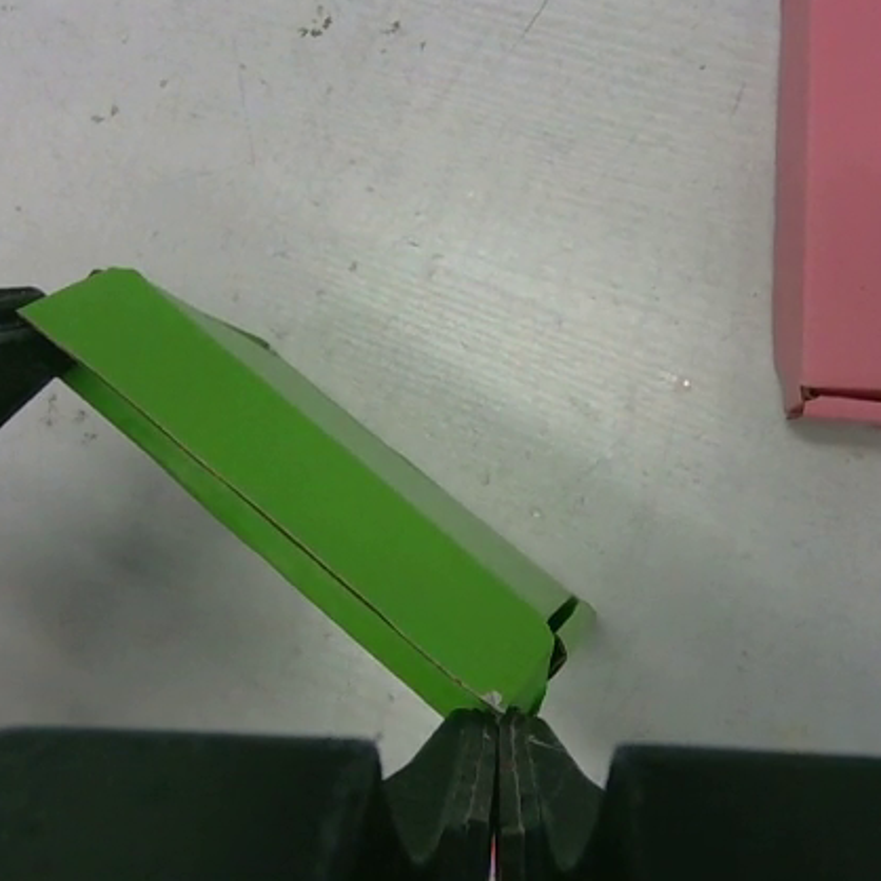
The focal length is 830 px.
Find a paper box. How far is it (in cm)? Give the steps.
Pixel: (437, 595)
Edge pixels: (62, 290), (545, 686)
Size in pixels = √((545 − 62)² + (686 − 290)²) = 625 px
Real size ≈ 12.7 cm
Depth = focal length × real size / size in pixels = 830 × 12.7 / 625 = 16.9 cm
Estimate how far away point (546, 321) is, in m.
0.236
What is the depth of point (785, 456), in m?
0.222
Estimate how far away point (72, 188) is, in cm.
26.6
